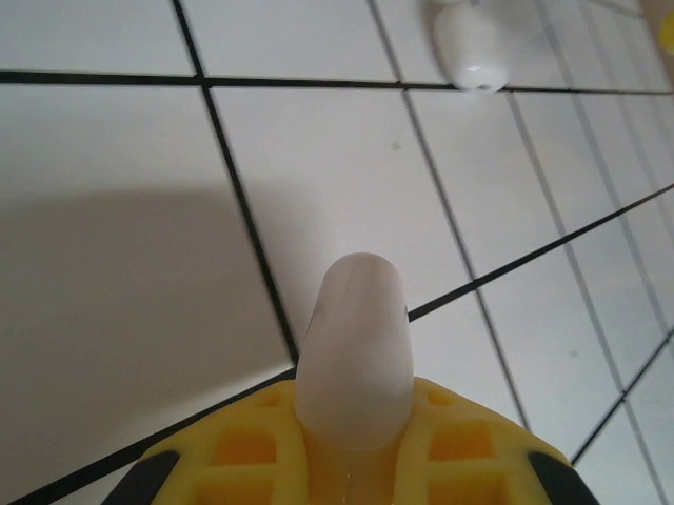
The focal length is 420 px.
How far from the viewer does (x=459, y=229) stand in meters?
0.197

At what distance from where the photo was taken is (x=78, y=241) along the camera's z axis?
106 millimetres

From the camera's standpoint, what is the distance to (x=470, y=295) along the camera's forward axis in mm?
189

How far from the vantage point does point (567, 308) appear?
0.236 meters

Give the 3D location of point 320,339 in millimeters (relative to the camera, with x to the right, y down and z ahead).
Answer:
(-3, 15, 75)

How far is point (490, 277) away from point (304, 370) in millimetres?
152

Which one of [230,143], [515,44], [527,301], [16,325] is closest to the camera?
[16,325]

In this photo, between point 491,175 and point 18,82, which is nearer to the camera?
point 18,82

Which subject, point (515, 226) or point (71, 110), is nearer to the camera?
point (71, 110)

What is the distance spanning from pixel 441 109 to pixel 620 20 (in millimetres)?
388

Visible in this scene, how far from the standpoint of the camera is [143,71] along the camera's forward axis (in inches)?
4.98

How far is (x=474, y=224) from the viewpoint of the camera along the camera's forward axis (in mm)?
204

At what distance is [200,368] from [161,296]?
0.075 feet

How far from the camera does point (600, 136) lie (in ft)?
1.084

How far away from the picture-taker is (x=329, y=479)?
0.226 feet

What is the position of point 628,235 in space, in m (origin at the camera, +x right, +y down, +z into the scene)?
(0.223, -0.015, 0.314)

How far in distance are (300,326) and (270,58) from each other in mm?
100

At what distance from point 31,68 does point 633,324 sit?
1.134ft

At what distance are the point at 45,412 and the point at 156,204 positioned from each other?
58 mm

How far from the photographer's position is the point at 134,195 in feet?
0.382

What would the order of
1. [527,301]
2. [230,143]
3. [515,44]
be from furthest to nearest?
[515,44], [527,301], [230,143]

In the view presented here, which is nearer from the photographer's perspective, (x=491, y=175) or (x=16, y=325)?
(x=16, y=325)

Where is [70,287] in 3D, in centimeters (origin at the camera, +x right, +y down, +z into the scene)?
(-6.6, 0.8, 10.2)
